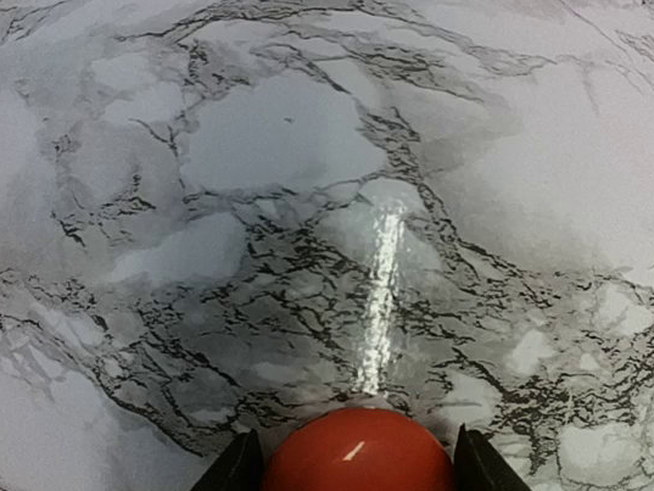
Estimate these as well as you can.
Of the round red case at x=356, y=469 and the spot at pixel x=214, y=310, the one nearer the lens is the round red case at x=356, y=469.
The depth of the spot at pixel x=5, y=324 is 4 inches.
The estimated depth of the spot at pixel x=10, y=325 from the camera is 4 inches.
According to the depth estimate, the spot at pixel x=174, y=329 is 4 inches from the camera.
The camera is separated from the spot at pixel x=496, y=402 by 4 inches.
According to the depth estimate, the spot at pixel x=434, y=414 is 4 inches from the camera.
